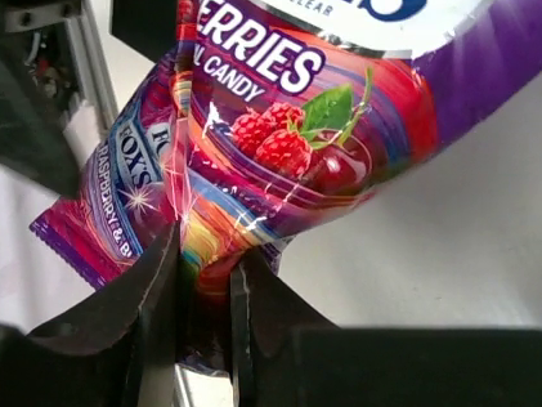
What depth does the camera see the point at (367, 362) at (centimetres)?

3.3

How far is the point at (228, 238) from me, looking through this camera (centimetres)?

11.2

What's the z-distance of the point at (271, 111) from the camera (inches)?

4.2

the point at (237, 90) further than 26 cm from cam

no

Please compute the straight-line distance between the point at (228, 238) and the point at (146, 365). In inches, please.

1.8

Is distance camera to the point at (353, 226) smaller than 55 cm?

yes

